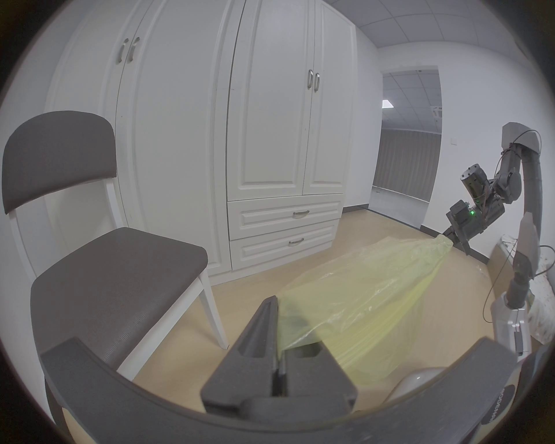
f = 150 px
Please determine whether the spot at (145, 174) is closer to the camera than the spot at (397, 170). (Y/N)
Y
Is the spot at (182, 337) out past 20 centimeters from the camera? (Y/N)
Y
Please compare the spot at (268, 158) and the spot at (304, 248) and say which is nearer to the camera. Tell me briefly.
The spot at (268, 158), by the look of it.
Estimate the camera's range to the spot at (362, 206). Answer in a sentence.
Its depth is about 233.9 centimeters.
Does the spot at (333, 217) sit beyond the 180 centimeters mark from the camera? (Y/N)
N
